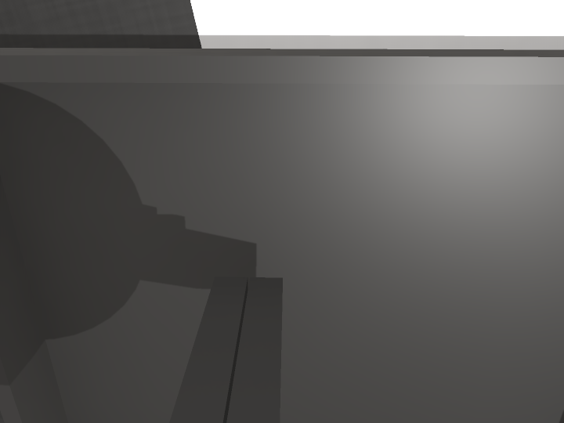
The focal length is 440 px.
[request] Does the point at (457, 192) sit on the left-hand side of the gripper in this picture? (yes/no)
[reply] No
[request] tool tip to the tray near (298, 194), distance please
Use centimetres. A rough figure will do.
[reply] 4 cm
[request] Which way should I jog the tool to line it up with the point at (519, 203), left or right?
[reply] Right
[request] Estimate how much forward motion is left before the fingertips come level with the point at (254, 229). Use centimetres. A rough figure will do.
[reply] 2 cm
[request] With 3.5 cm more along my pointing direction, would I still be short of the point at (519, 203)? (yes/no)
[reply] No
